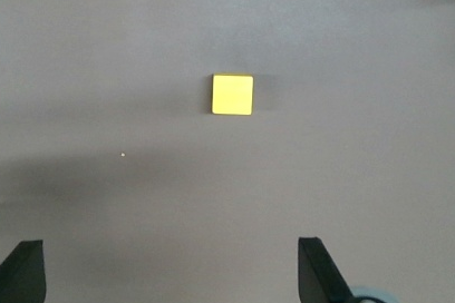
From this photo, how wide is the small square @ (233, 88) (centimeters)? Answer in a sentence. A gripper closing on the small square @ (233, 88) needs an opening of about 4.9 centimetres.
